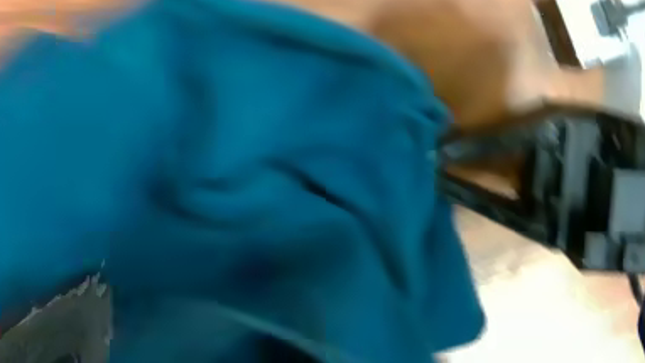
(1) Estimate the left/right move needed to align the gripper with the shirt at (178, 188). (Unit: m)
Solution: 0.084 m left, approximately.
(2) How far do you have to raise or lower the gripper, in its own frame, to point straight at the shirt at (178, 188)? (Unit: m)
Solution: It's 0.059 m down in the gripper's frame.
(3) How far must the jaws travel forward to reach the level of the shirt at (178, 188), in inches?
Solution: The shirt at (178, 188) is 4.6 in ahead.
